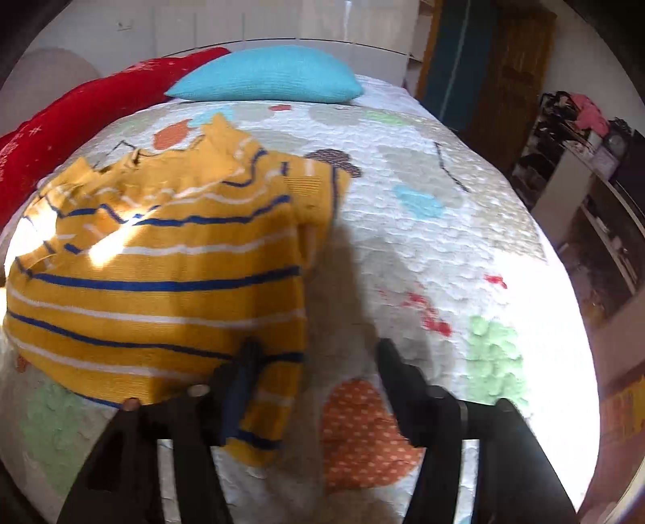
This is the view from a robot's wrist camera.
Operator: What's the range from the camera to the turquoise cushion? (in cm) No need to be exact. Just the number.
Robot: 37
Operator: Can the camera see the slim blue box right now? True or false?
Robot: False.
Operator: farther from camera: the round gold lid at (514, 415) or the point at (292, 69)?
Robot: Can't see any round gold lid.
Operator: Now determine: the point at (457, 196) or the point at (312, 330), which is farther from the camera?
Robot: point at (457, 196)
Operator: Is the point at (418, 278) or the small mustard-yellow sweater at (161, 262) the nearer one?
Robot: small mustard-yellow sweater at (161, 262)
